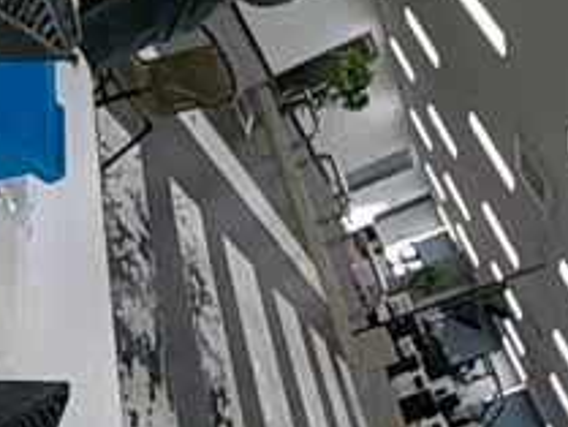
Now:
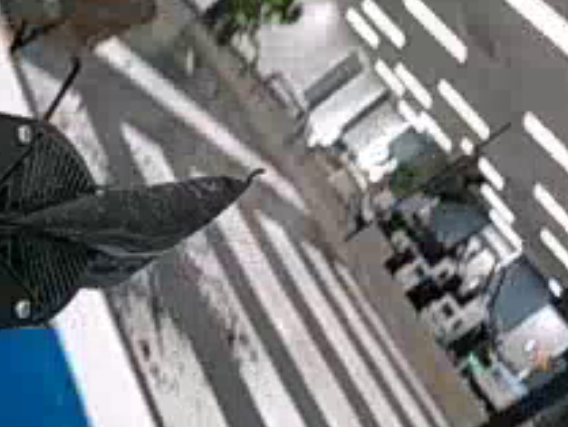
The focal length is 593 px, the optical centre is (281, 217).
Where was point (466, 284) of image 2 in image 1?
[462, 406]
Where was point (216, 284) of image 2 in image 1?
[218, 360]
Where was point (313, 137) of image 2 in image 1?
[346, 219]
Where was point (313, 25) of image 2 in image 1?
[375, 113]
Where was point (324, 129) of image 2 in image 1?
[360, 214]
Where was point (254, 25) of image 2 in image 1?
[319, 103]
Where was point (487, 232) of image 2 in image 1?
[496, 358]
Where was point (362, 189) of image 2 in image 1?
[382, 283]
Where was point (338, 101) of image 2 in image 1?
[379, 190]
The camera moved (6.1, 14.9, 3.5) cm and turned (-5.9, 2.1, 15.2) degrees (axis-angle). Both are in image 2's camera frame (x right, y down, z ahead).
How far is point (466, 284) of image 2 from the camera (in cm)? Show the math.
In image 1: (462, 406)
Lens distortion: small
With the camera's turn undone = (462, 406) rotated by (5.9, -2.1, -15.2) degrees = (469, 291)
Parallax in y = 291 - 284 = 7 px, too small to triangulate
Depth ~ 948.7 cm
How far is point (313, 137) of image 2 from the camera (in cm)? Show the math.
In image 1: (346, 219)
Lens distortion: small
With the camera's turn undone = (346, 219) rotated by (5.9, -2.1, -15.2) degrees = (315, 144)
Parallax in y = 144 - 137 = 7 px, too small to triangulate
Depth ~ 778.9 cm
